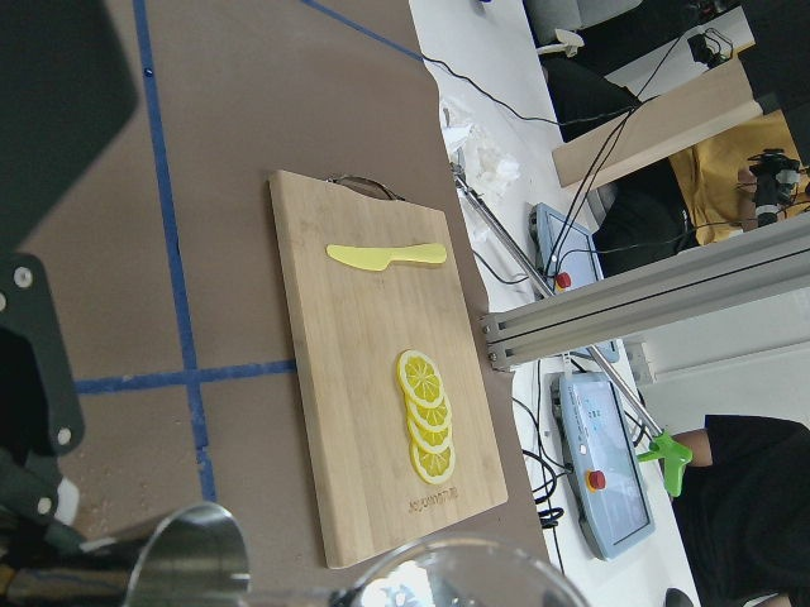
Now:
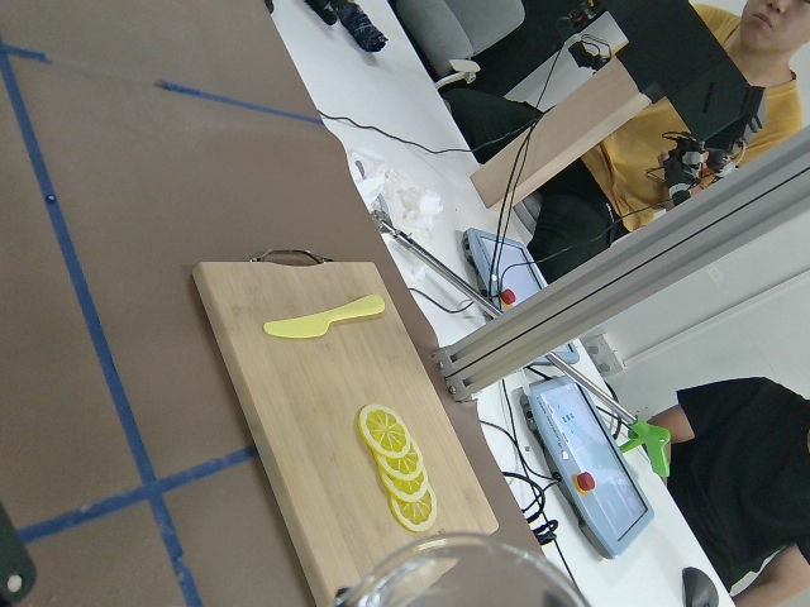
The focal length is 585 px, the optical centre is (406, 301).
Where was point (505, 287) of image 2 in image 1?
[563, 270]
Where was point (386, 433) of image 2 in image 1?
[422, 381]
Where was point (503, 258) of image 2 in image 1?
[567, 241]
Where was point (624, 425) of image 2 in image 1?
[646, 436]
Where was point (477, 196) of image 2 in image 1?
[555, 173]
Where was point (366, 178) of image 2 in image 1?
[450, 128]
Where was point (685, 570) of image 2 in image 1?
[669, 590]
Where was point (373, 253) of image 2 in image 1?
[445, 203]
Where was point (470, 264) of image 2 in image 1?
[532, 239]
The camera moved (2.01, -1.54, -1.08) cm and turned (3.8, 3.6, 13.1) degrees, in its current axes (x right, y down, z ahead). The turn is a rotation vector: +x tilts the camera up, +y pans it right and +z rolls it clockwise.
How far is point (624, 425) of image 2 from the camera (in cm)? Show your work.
Same point in image 1: (646, 436)
Lens distortion: small
Without the rotation = (646, 436) rotated by (-3.8, -3.6, -13.1) degrees = (636, 420)
Shift in x = 636 - 624 = 12 px
Pixels from centre = 636 - 406 = 230 px
Depth = (focal length * move right - pixels from centre * move ahead) / shift = (585 * 2.01 - 230 * (-1.08)) / 12 = (1175.85 - (-248.4)) / 12 = 1424.25 / 12 = 118.7 cm
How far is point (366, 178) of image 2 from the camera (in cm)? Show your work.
Same point in image 1: (450, 128)
Lens distortion: small
Without the rotation = (450, 128) rotated by (-3.8, -3.6, -13.1) degrees = (378, 168)
Shift in x = 378 - 366 = 12 px
Pixels from centre = 378 - 406 = -28 px
Depth = (focal length * move right - pixels from centre * move ahead) / shift = (585 * 2.01 - (-28) * (-1.08)) / 12 = (1175.85 - 30.24) / 12 = 1145.61 / 12 = 95.5 cm
